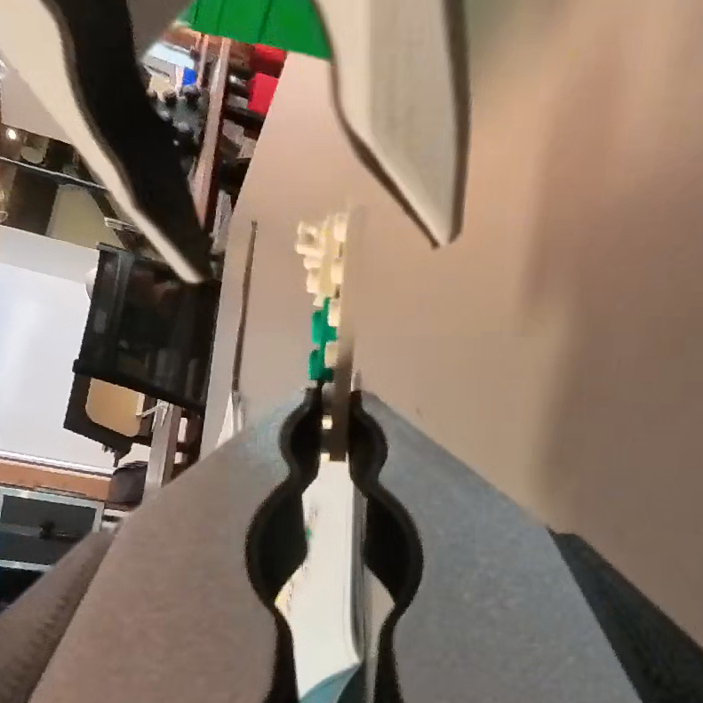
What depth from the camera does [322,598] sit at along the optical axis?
28.0 centimetres

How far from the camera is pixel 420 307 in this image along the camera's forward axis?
0.873 feet

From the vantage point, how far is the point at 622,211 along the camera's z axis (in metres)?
0.169

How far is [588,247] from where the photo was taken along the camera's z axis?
0.580 feet

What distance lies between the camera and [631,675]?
0.072 m

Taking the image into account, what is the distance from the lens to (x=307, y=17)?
1.578 feet

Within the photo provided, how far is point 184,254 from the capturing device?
0.148 meters
